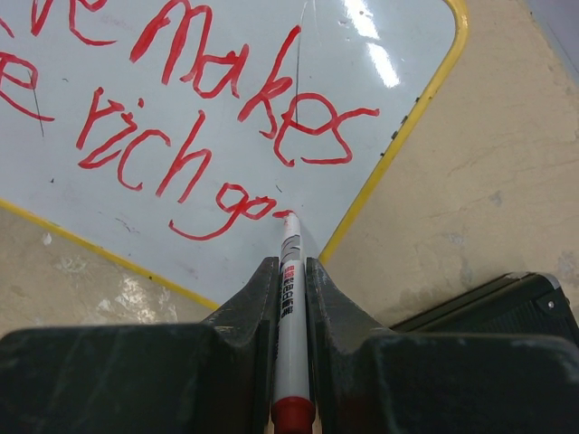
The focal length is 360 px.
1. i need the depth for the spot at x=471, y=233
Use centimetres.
about 38.2cm
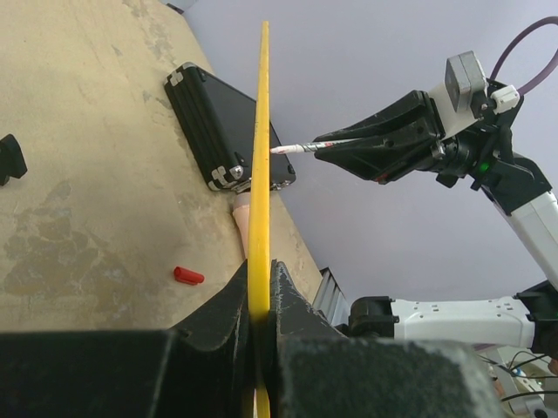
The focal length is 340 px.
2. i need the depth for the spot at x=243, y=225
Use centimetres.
about 54.0cm
